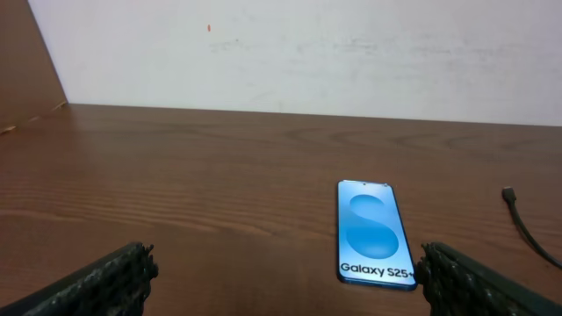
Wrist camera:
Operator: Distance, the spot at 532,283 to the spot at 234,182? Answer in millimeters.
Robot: 345 millimeters.
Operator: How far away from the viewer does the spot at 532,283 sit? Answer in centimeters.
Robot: 27 centimeters.
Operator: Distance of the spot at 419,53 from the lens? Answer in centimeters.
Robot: 54 centimeters.
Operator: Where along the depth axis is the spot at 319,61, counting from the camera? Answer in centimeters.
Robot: 56 centimeters.
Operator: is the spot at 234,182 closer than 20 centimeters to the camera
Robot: No.
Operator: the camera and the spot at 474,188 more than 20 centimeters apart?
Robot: Yes.
